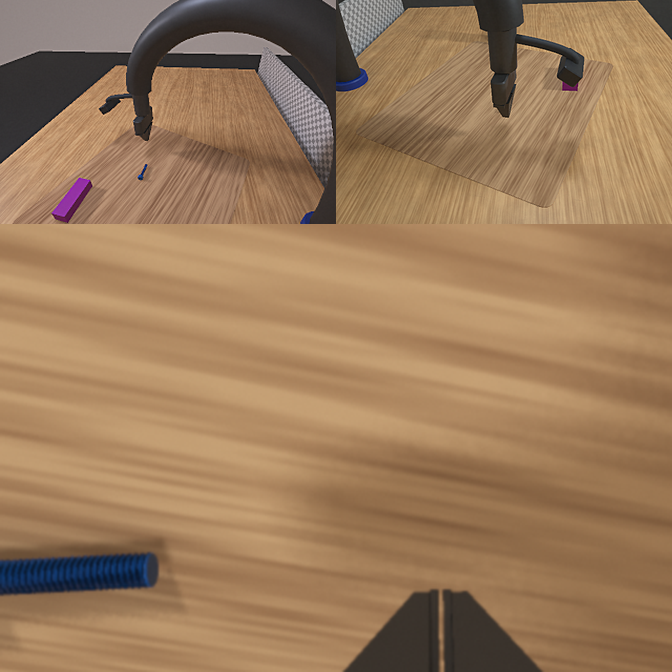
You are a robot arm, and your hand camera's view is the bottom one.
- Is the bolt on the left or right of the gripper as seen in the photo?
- left
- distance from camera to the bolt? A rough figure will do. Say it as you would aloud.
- one hundred eighty-two millimetres
